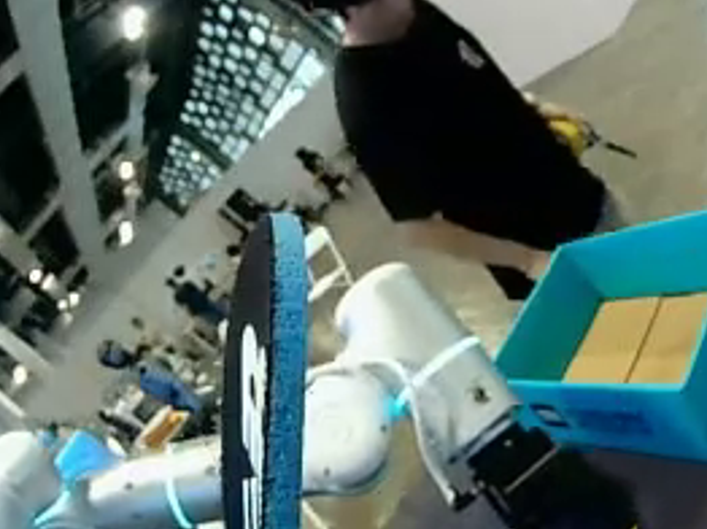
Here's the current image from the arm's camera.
Checking the point at (x=138, y=336) against the point at (x=681, y=68), the one with less depth is the point at (x=681, y=68).
The range from the camera to the point at (x=535, y=25) is 5.37 meters.
The image puts the point at (x=554, y=52) at a depth of 5.47 meters.
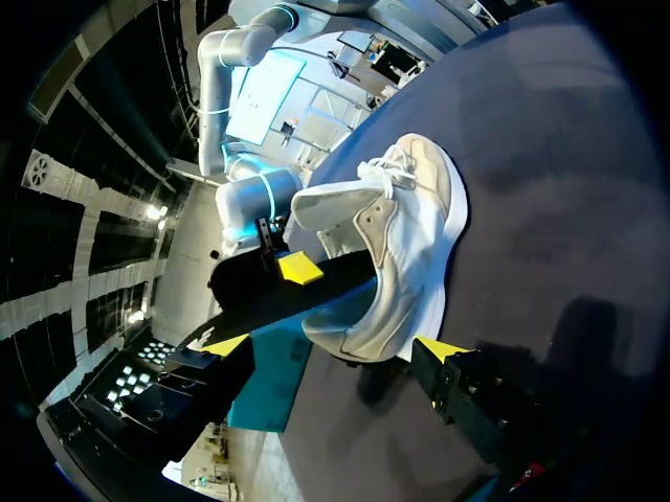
Checking the point at (x=184, y=293) against the point at (x=311, y=94), the one with less depth is the point at (x=311, y=94).
The range from the camera to the point at (x=332, y=72) is 2.52 meters.
The image puts the point at (x=331, y=371) at a depth of 0.34 meters.
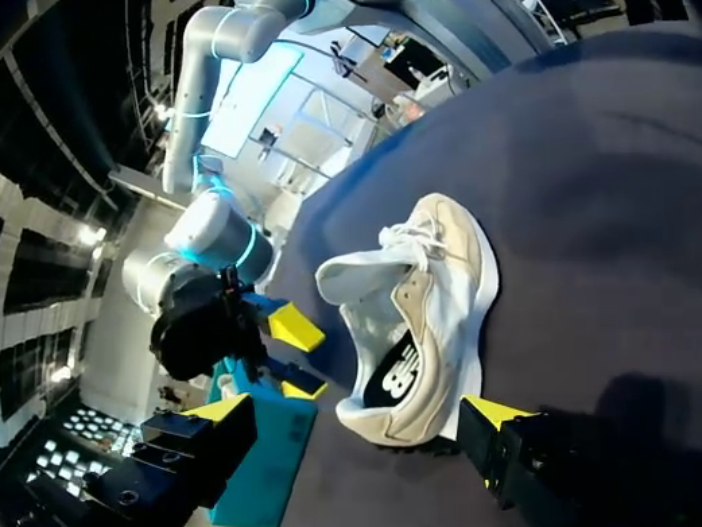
Checking the point at (x=348, y=147) against the point at (x=559, y=285), the one with less depth is the point at (x=559, y=285).
The range from the camera to the point at (x=550, y=359) is 0.18 meters.
The image puts the point at (x=151, y=391) at a depth of 5.54 meters.
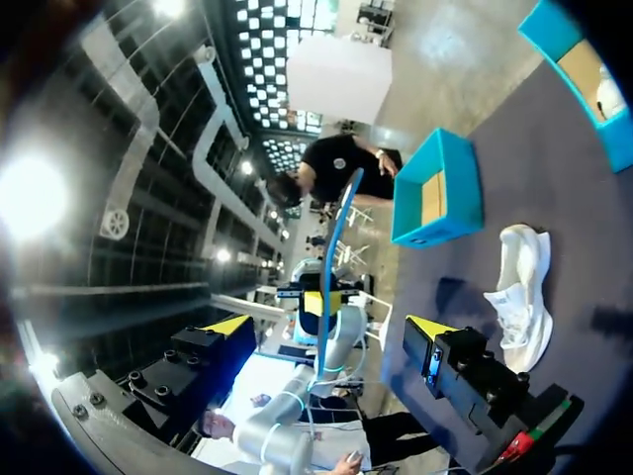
Checking the point at (x=381, y=71) against the point at (x=264, y=170), the one with less depth is the point at (x=381, y=71).
The range from the camera to the point at (x=182, y=103) is 3.11 meters.
The image puts the point at (x=221, y=279) at a depth of 6.58 meters.
